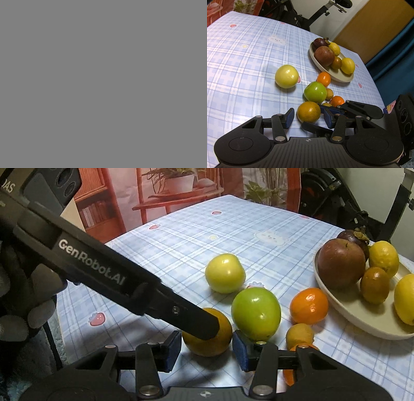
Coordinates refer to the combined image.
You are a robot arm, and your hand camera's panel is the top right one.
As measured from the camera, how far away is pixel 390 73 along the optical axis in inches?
18.45

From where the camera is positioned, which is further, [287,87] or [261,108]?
[287,87]

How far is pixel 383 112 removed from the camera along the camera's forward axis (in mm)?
349

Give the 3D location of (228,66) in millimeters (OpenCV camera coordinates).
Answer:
(-168, -44, 148)

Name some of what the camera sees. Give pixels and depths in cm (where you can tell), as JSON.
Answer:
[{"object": "dark mangosteen", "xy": [319, 42], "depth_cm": 28.3}, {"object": "glossy yellow apple", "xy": [287, 76], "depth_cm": 16.4}, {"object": "shallow cream oval plate", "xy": [344, 79]}, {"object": "dull red apple", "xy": [324, 56], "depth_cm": 24.6}, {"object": "blue plaid tabletop", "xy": [245, 54], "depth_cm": 18.4}]

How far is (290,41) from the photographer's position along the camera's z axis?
29.0cm

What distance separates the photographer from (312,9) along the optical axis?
91.2 cm

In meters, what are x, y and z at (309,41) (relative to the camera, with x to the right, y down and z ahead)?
(0.003, -0.179, 0.350)

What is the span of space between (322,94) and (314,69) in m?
0.112

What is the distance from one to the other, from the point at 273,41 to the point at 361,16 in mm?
572

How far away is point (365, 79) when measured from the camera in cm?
44.1

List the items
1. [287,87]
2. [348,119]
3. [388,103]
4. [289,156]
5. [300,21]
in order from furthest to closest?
1. [300,21]
2. [388,103]
3. [287,87]
4. [348,119]
5. [289,156]

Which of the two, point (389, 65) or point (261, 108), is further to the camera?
point (389, 65)

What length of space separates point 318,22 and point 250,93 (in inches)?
48.67

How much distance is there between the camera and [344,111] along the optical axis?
0.164m

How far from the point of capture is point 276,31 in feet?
0.945

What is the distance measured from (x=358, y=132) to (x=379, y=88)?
64.8cm

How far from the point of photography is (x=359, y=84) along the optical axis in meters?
0.368
